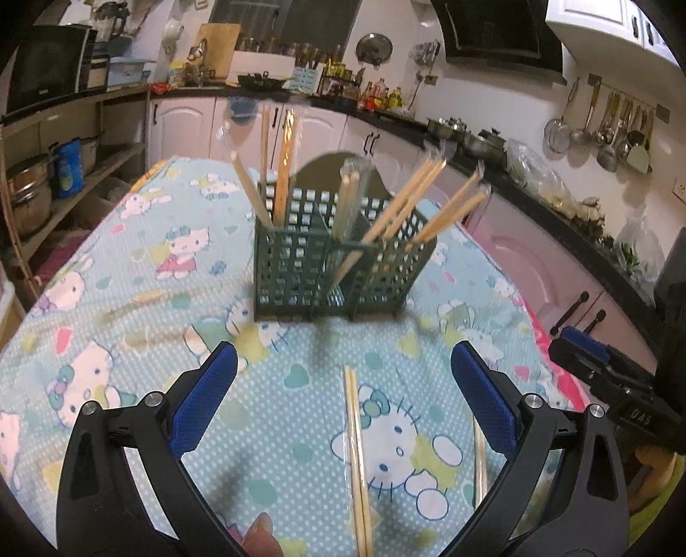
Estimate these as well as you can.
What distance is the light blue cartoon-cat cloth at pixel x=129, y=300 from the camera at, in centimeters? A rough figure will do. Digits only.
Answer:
22
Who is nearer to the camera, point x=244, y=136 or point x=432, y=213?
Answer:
point x=432, y=213
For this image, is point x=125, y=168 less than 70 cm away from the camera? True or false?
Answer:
false
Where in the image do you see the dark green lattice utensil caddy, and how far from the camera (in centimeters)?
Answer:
x=332, y=274, 26 cm
